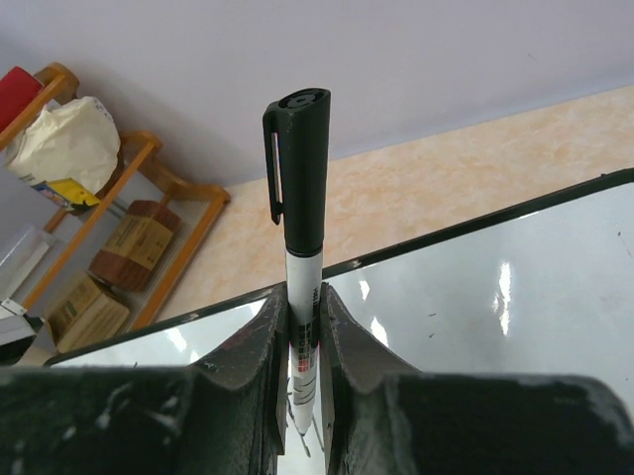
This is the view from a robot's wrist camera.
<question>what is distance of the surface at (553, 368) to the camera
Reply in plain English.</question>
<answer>Relative to the camera, the surface at (553, 368) sits at a depth of 17.1 centimeters.</answer>
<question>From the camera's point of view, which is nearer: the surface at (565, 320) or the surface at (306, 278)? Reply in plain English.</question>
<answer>Of the surface at (565, 320) and the surface at (306, 278), the lower depth value goes to the surface at (306, 278).</answer>
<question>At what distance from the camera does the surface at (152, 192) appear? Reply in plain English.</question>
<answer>From the viewpoint of this photo, the surface at (152, 192) is 77.0 centimeters away.</answer>
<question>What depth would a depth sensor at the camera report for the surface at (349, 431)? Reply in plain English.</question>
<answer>In camera coordinates, the surface at (349, 431) has a depth of 5.1 centimeters.</answer>
